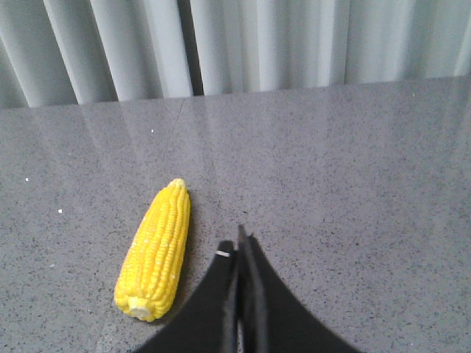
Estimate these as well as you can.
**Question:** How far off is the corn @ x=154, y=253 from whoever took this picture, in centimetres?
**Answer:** About 32.0 cm

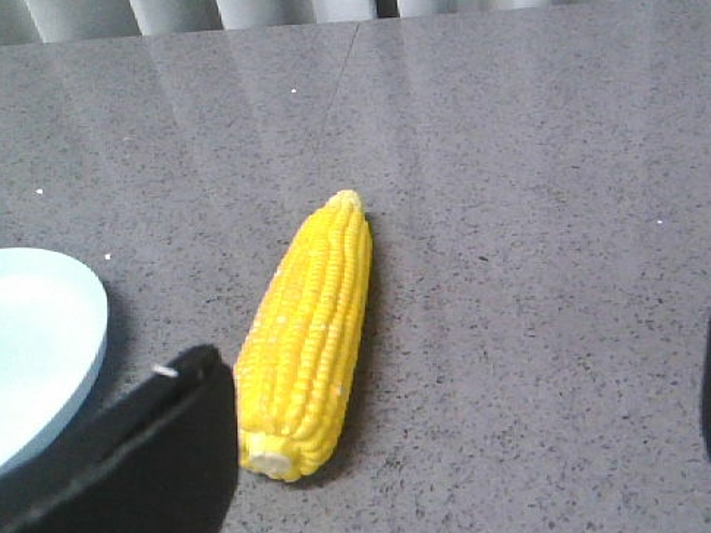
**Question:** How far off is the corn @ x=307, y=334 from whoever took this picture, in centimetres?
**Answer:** About 31.7 cm

